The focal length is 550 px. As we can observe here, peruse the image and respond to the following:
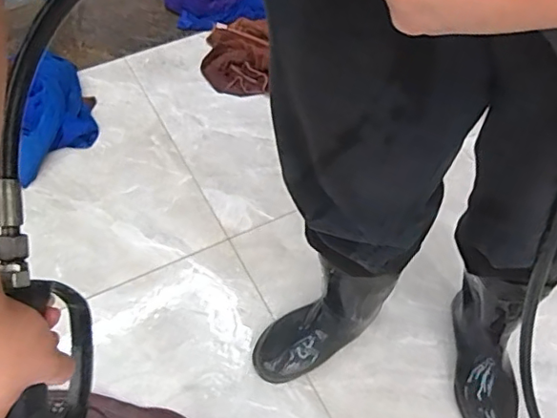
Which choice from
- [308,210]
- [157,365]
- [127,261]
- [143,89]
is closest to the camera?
[308,210]

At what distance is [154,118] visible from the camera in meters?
1.267

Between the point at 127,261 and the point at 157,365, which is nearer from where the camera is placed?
the point at 157,365

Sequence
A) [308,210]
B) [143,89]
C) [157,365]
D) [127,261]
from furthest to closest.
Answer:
[143,89] → [127,261] → [157,365] → [308,210]

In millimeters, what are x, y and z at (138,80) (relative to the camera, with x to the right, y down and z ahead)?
(-347, -312, 1313)

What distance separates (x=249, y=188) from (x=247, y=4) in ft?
1.909

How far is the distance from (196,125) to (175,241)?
311 mm

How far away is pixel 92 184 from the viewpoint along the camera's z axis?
1.137 meters

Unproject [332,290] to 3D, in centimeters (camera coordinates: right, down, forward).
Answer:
(8.3, 13.5, 90.2)

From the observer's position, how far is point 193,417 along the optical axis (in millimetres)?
907

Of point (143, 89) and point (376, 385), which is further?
point (143, 89)

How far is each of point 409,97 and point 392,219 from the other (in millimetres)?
182

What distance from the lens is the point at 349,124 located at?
1.694ft

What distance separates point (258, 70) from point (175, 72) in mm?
206

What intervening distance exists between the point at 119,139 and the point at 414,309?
28.59 inches

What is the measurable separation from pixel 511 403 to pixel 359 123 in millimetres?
674

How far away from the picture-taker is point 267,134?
1.266m

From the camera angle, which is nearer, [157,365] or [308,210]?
[308,210]

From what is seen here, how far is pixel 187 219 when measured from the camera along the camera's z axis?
1120 mm

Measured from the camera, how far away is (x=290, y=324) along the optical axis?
968 millimetres

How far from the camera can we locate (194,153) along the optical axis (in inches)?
48.03

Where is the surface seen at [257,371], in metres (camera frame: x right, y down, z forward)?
(-0.041, 0.289, 0.959)

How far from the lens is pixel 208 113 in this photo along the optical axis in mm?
1289
